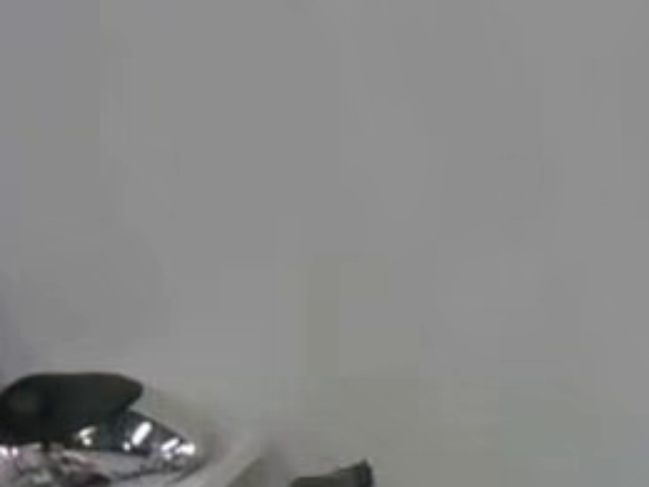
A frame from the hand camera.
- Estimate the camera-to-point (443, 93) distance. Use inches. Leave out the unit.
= 26.7
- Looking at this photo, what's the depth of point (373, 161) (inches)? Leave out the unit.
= 27.6
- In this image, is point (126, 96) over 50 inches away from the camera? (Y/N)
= N
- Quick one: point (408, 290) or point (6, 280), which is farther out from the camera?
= point (6, 280)
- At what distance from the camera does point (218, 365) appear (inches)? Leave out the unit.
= 30.1
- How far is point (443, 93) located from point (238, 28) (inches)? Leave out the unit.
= 7.2
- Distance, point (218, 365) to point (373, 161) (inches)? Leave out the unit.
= 9.1
